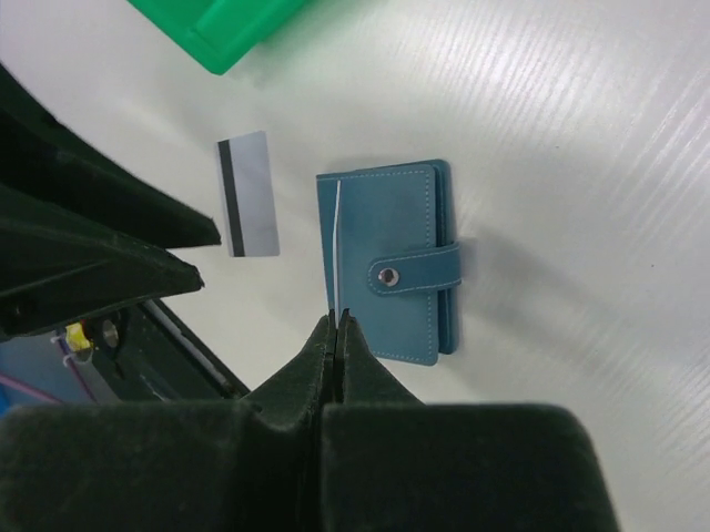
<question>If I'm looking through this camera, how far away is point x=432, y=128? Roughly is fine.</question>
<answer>About 22 cm.</answer>
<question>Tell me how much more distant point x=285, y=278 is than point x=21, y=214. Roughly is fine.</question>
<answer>About 15 cm.</answer>
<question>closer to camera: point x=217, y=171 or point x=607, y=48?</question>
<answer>Point x=607, y=48.</answer>
